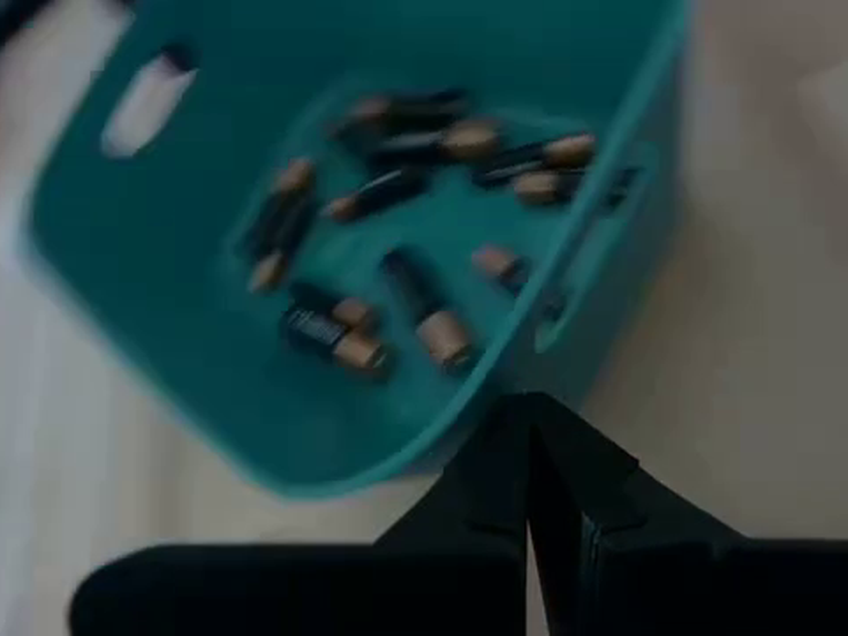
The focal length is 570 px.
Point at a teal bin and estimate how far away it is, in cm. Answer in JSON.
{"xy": [566, 64], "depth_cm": 17.4}
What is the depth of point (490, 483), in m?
0.070
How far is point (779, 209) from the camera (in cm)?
15.8
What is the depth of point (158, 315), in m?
0.206
